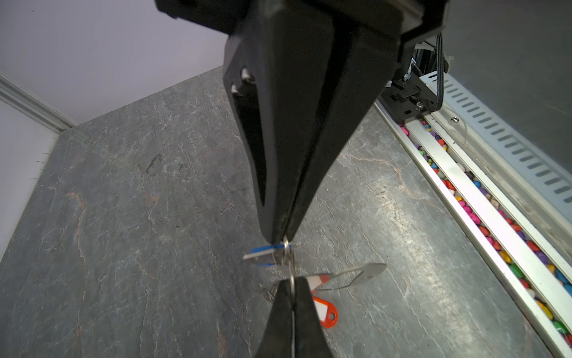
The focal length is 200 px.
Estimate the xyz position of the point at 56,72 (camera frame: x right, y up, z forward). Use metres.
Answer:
(-0.545, 0.228, 0.470)

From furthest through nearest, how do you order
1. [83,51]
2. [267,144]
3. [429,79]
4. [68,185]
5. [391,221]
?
[83,51] > [68,185] > [429,79] > [391,221] > [267,144]

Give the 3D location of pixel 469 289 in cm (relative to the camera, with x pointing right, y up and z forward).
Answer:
(18.0, -10.5, 20.1)

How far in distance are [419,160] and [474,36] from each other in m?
0.274

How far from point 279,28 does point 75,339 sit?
42.1cm

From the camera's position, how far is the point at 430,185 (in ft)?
0.859

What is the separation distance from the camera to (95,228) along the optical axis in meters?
0.343

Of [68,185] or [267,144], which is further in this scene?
[68,185]

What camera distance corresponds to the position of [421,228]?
235mm

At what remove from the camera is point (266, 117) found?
6.2cm

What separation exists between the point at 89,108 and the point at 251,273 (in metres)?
0.640

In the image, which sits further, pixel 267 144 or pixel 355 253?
pixel 355 253

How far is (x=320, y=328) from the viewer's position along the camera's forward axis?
6.5 centimetres

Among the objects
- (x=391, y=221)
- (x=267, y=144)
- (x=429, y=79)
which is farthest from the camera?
(x=429, y=79)

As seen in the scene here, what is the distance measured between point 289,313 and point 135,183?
41.6cm

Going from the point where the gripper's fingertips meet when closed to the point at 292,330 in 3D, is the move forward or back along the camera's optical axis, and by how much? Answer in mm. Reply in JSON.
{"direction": "back", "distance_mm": 24}

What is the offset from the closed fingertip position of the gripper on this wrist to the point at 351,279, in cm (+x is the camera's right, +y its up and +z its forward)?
(7.1, -5.7, 13.2)

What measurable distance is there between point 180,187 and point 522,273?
1.481ft

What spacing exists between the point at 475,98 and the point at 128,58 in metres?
0.712

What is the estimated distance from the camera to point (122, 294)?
27.7cm

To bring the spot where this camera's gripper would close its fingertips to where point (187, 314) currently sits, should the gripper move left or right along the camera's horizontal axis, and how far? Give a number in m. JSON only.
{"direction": "left", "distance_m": 0.125}

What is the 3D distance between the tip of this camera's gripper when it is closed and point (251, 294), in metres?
0.174

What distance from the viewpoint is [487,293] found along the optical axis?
0.645 ft

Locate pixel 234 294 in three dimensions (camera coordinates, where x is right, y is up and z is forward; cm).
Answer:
(-6.7, -13.5, 24.5)

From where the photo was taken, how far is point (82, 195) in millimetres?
390

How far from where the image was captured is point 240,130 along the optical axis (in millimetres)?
99
